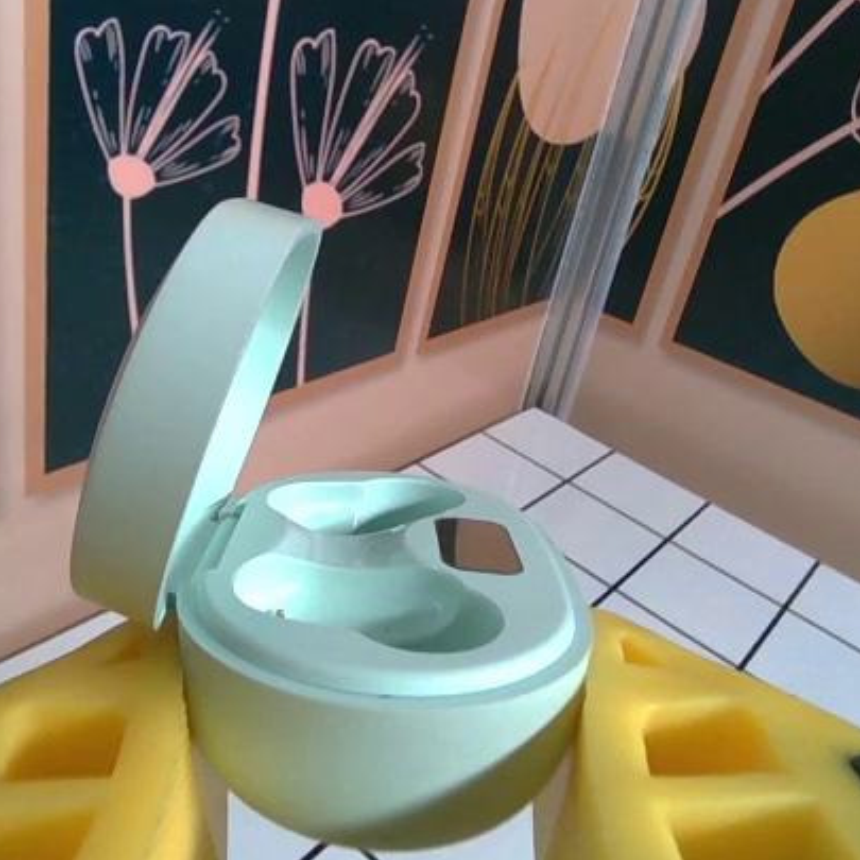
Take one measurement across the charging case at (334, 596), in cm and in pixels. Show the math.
Real span ≈ 5.2 cm
Edge pixels: (139, 330), (500, 821)
Span in the image = √((500 − 139)² + (821 − 330)²) = 609 px
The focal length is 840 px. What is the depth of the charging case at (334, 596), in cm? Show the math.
Distance = focal length × real span / span in the image = 840 × 5.2 / 609 = 7.2 cm
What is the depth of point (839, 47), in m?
0.678
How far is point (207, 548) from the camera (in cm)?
9.0
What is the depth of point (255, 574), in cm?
8.3
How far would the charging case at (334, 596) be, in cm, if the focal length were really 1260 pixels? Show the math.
Distance = focal length × real span / span in the image = 1260 × 5.2 / 609 = 10.8 cm
